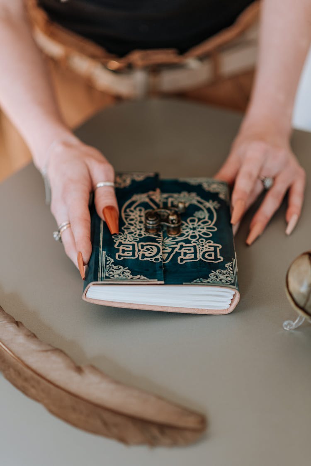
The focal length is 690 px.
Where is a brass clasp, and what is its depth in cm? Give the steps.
Position in the image: (164, 219)
Edges: (144, 224), (185, 209)
Apparent size = sqrt((185 - 144)^2 + (224 - 209)^2) = 44 px
True size: about 3.8 cm
Depth = focal length * true size / apparent size = 690 * 3.8 / 44 = 59.6 cm
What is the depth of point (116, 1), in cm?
81.5
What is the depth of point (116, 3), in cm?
81.9
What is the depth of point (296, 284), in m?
0.524
